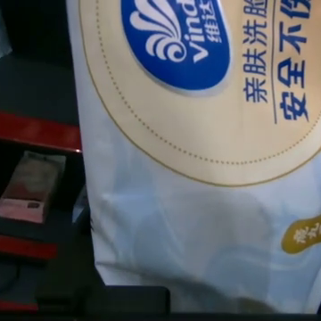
1. Need depth of the surface at (16, 260) from the camera. (Unit: millimeters)
1095 millimetres
2. I'm trying to figure out how much farther back the surface at (17, 201) is than the surface at (53, 50). Any idea, in millimeters?
228 millimetres
3. Find the depth of the surface at (26, 250). (Unit: millimeters)
749 millimetres
